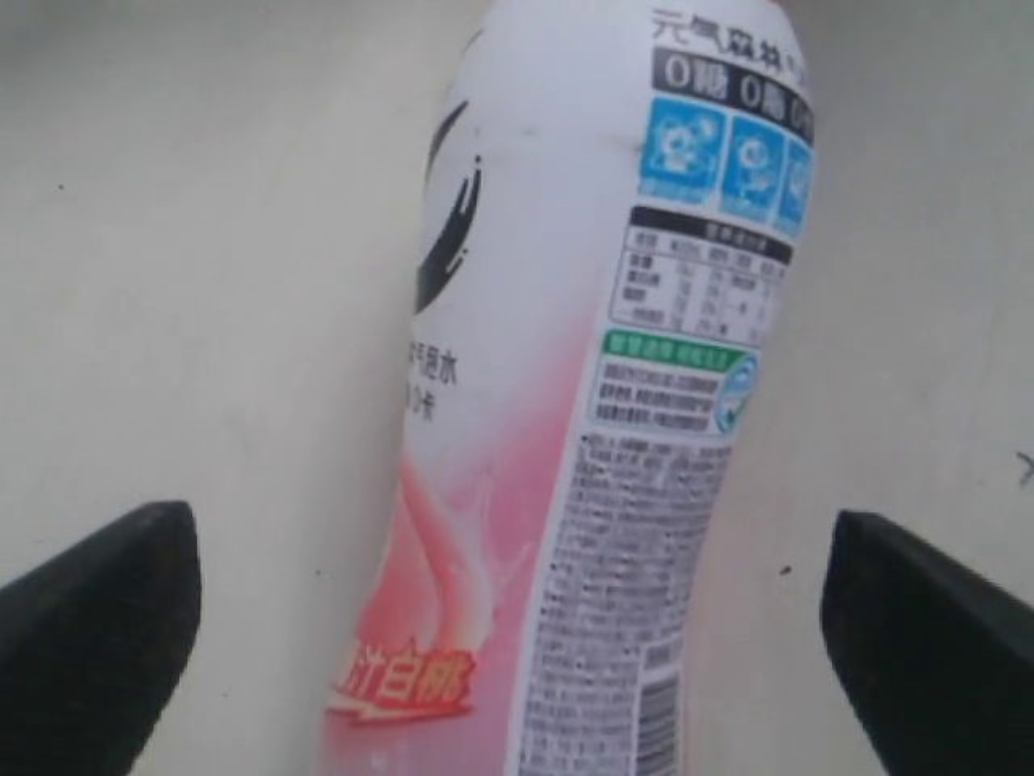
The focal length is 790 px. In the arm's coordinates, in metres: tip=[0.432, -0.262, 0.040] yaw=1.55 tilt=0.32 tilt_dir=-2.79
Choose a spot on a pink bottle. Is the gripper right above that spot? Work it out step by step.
Pink bottle: at (551, 404)
Where the gripper would land: (526, 561)
Error right in the image ≈ 0.004 m
Error up in the image ≈ 0.024 m
Image right, in the arm's axes = (cos(yaw), sin(yaw)) = (cos(1.55), sin(1.55)) = (0.021, 1.000)
Image up, in the arm's axes = (-sin(yaw), cos(yaw)) = (-1.000, 0.021)
Move = error right × image right + error up × image up = 0.004 × (0.021, 1.000) + 0.024 × (-1.000, 0.021) = (-0.024, 0.005) m
Target = tip + move = (0.432, -0.262) + (-0.024, 0.005) = (0.408, -0.257) m
Length of the move = √((-0.024)² + 0.005²) = 0.025 m
Lined up (within 0.02 m)? 0.025 ≥ 0.02, so no
